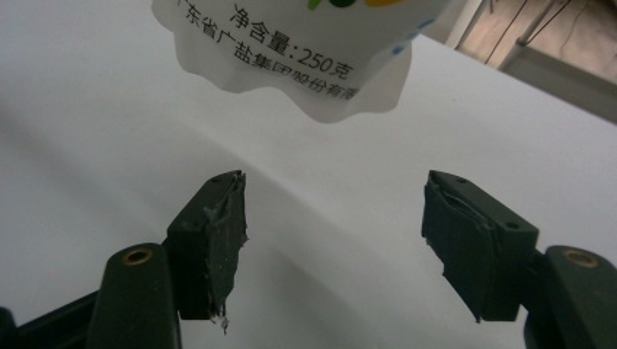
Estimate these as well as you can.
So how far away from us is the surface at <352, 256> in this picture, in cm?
15.3 centimeters

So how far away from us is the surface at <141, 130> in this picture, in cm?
17.9 centimeters

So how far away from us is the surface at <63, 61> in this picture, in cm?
20.6 centimeters

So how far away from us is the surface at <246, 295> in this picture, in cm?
13.0 centimeters

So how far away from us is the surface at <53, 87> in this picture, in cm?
18.7 centimeters

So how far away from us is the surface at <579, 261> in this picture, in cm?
6.2 centimeters

